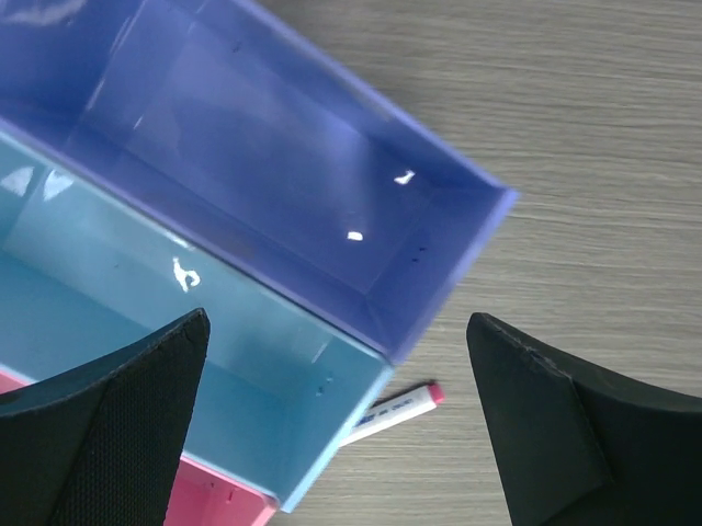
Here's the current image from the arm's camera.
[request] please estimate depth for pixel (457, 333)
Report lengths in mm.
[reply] Approximately 241 millimeters.
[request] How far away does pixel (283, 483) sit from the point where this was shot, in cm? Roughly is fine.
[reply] Approximately 17 centimeters.
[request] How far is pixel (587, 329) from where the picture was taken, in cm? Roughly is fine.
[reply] Approximately 25 centimeters.
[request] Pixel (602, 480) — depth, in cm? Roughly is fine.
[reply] Approximately 7 centimeters.
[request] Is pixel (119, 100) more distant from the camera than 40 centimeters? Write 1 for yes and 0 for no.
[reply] 0
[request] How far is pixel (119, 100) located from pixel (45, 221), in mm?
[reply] Approximately 70 millimeters.
